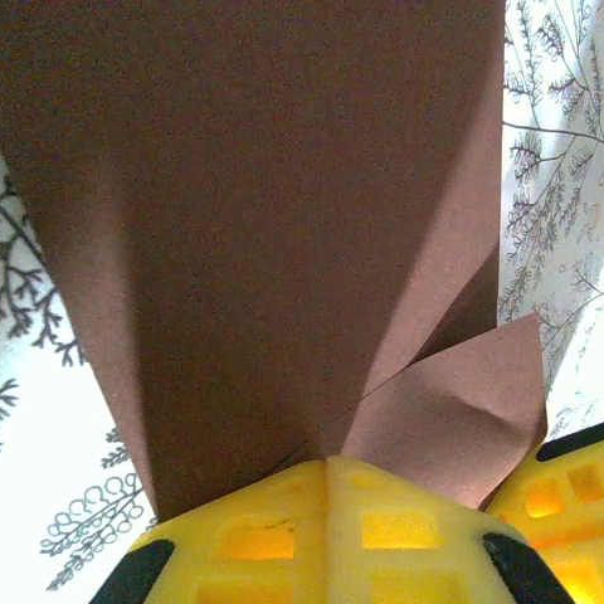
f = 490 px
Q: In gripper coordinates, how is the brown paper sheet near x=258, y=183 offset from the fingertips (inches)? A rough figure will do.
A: left by 0, then up by 2, then forward by 0
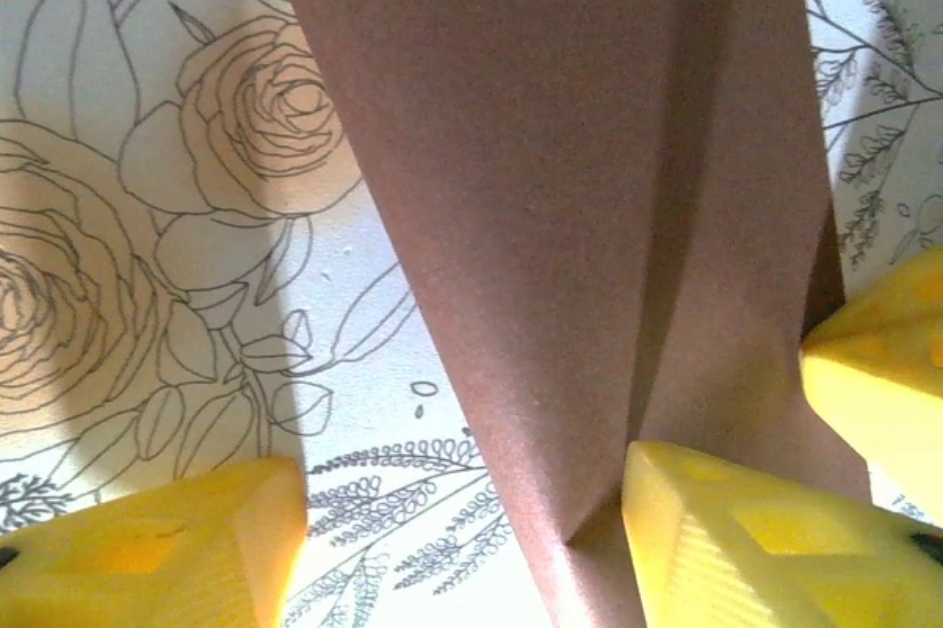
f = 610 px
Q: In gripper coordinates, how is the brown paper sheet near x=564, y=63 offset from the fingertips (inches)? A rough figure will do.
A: right by 1, then up by 2, then forward by 1
